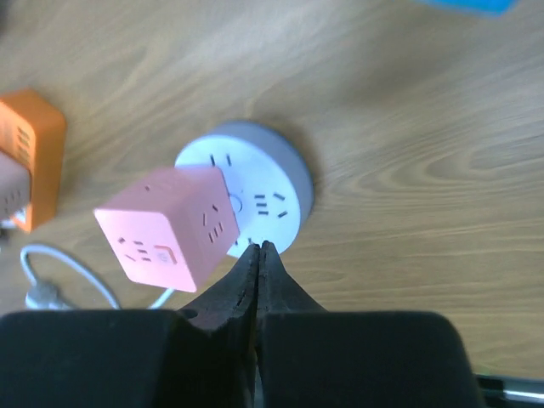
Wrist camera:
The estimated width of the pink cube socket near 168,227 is 8.2 cm.
